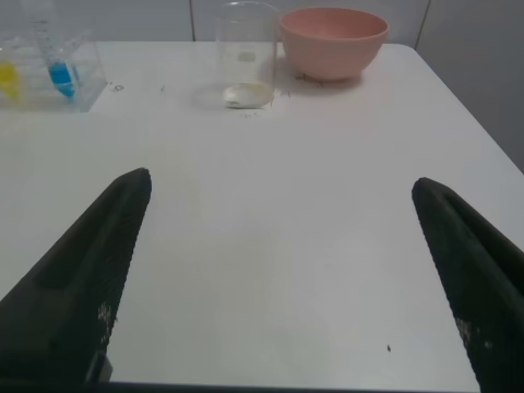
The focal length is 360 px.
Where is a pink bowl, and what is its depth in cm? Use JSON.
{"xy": [357, 28], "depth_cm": 52.7}
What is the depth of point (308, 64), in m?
0.471
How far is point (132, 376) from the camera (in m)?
0.210
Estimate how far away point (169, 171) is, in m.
0.354
